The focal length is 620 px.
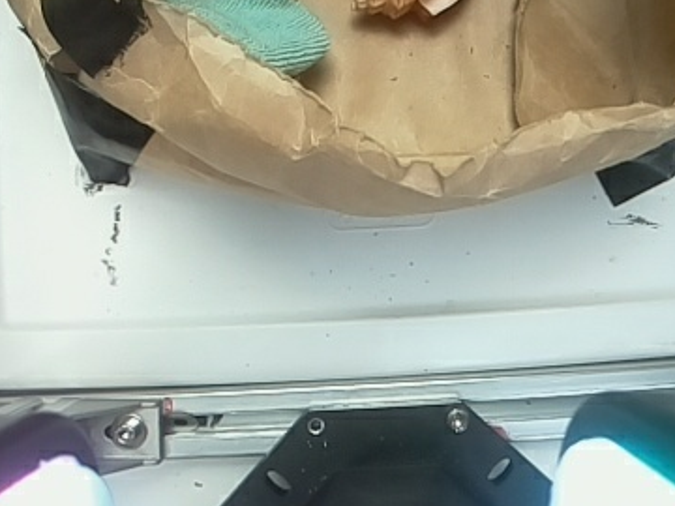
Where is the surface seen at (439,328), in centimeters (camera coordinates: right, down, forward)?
(4.6, 3.4, 28.0)

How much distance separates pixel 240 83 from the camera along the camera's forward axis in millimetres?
149

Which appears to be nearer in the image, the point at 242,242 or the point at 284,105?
the point at 284,105

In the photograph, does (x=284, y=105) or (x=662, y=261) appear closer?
(x=284, y=105)

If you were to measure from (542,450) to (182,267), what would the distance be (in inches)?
7.17

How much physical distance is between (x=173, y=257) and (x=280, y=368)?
69mm

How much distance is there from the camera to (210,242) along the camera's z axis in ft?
0.915

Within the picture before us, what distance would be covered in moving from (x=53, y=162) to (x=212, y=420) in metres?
0.140

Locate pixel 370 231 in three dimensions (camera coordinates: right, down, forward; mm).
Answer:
(15, -10, 280)

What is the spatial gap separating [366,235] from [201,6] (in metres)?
0.123

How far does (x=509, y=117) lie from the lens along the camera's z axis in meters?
0.282

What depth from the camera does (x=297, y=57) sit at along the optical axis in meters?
0.245

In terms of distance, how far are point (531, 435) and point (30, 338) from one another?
23.1cm

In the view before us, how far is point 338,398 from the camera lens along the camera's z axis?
279 mm

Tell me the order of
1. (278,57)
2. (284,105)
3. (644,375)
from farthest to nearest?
(644,375) → (278,57) → (284,105)

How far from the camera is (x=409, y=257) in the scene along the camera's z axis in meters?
0.281

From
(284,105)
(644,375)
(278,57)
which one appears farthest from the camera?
(644,375)

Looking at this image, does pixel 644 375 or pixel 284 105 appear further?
pixel 644 375

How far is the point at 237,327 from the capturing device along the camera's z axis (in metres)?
0.277

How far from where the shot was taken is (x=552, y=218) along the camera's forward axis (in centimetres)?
28.2

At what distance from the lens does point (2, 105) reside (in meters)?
0.277

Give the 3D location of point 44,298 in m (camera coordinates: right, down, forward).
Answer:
(-0.134, 0.021, 0.277)

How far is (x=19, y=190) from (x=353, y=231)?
0.156m
